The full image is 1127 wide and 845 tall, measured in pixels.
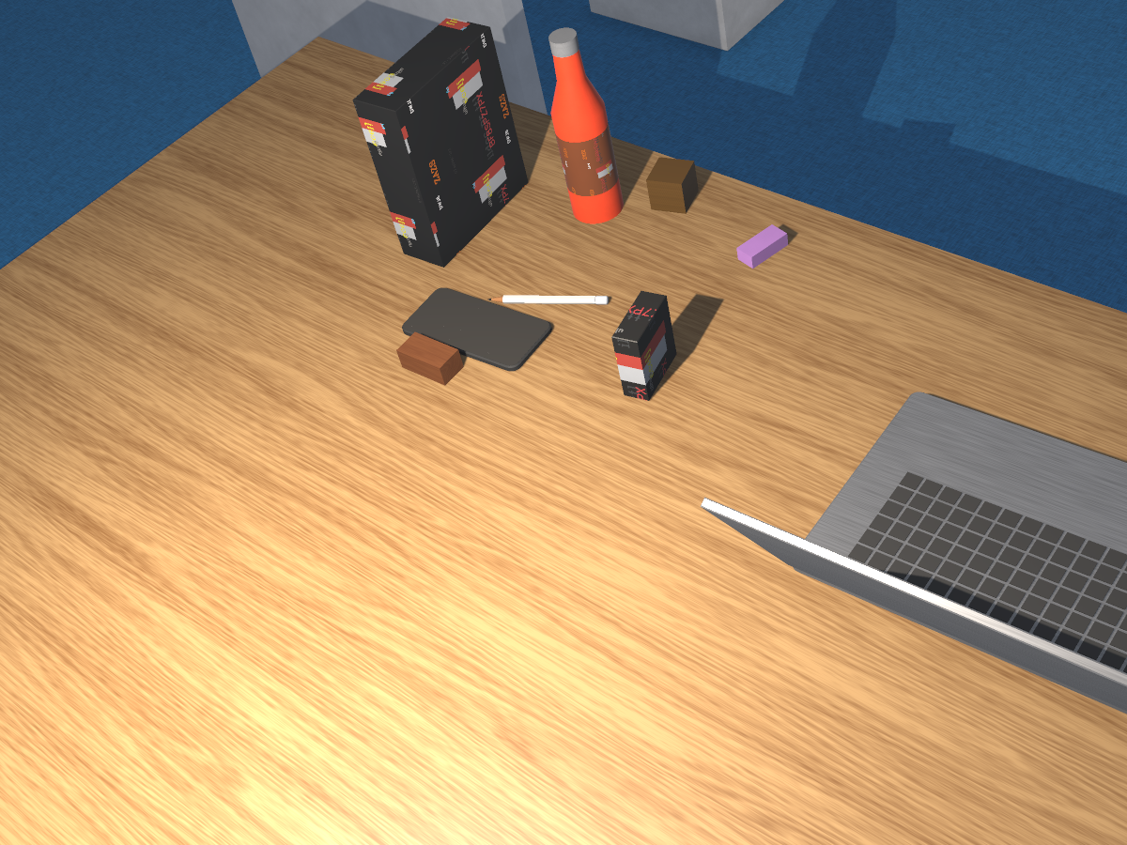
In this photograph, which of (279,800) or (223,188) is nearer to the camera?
(279,800)

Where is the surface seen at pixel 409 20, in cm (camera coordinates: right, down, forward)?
(-28.0, -73.3, 276.7)

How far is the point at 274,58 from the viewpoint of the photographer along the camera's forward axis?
3.18 meters

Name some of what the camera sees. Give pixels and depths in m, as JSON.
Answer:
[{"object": "laptop", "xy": [980, 542], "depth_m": 1.324}, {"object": "block", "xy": [762, 246], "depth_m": 1.641}]

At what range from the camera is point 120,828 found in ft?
4.25

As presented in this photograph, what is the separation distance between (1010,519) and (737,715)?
0.30 m

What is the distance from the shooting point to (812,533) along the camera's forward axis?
136.4 cm

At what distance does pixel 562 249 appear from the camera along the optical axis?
1.73m

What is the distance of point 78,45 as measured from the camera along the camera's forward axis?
352.9cm

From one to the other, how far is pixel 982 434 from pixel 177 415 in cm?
84.2

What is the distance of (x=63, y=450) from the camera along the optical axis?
5.387 feet

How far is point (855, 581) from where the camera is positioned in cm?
118.5

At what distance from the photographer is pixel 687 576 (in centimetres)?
137.2

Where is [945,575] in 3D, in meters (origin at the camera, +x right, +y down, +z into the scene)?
(0.328, 0.131, 1.306)

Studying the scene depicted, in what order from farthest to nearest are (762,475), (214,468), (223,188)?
(223,188)
(214,468)
(762,475)

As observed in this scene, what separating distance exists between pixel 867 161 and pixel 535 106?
601 millimetres

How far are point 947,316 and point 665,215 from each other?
0.36 metres
